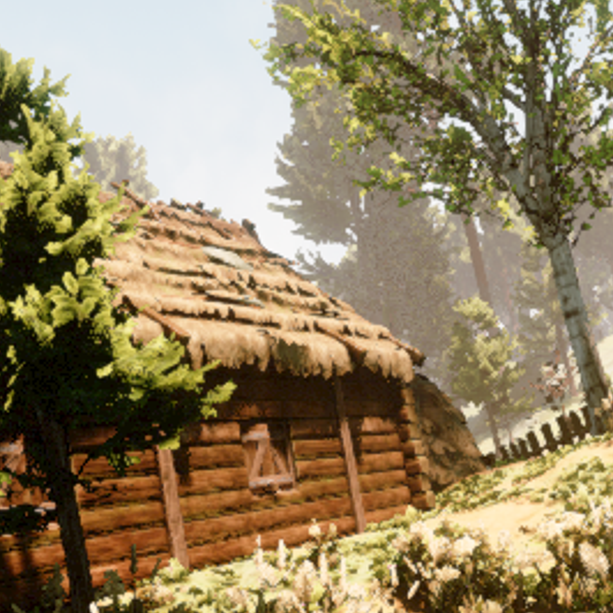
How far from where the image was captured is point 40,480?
295 inches

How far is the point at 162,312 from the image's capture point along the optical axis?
12.1 meters

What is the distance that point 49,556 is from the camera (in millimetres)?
9370

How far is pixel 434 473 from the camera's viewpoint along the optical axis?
16.5 m

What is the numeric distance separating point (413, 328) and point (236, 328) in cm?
6712

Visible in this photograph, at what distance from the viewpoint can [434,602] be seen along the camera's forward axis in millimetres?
7660

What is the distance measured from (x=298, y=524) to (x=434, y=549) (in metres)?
5.02

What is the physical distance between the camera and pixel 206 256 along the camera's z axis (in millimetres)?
15475

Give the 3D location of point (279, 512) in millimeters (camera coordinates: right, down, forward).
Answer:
(-398, 3490, 12152)

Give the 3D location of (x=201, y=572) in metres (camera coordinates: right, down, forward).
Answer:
(-1.44, 3.81, 10.38)

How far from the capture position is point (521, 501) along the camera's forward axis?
11.5 metres

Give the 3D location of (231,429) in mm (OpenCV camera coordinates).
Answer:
(-1121, 2056, 12036)

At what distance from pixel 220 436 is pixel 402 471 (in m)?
4.63

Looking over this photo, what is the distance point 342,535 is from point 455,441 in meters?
5.14

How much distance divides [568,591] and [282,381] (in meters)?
6.94

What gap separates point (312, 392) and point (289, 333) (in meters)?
1.16

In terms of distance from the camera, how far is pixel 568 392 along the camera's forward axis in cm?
7225

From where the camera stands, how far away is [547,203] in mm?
19375
